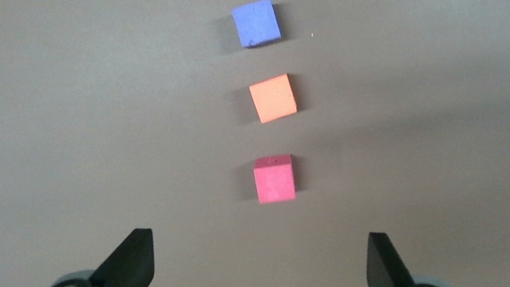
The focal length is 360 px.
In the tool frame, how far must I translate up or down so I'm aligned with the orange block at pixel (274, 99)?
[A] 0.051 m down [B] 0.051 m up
B
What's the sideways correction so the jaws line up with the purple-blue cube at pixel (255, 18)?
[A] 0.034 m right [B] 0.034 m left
B
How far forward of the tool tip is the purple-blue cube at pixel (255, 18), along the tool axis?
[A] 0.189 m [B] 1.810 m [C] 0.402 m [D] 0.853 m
C
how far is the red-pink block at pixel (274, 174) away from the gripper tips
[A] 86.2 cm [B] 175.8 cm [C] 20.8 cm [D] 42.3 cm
D
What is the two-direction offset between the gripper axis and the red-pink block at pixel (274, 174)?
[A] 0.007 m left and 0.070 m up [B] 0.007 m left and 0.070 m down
B
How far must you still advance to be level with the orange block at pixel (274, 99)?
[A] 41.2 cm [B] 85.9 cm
A
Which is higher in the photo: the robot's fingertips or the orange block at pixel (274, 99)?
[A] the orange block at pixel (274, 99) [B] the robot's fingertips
A
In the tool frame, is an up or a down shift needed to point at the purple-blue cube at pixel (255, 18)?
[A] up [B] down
A
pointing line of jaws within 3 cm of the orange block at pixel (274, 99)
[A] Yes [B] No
B
